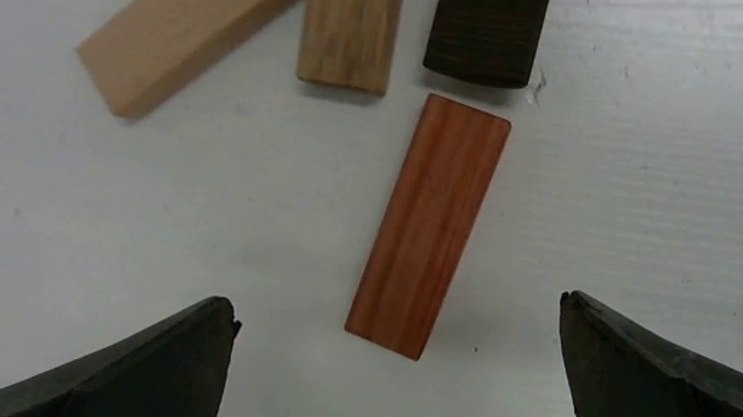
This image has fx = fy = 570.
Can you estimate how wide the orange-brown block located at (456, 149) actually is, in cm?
2.9 cm.
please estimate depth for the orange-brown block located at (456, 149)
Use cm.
19.1 cm.
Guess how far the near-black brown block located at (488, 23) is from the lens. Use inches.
7.1 in.
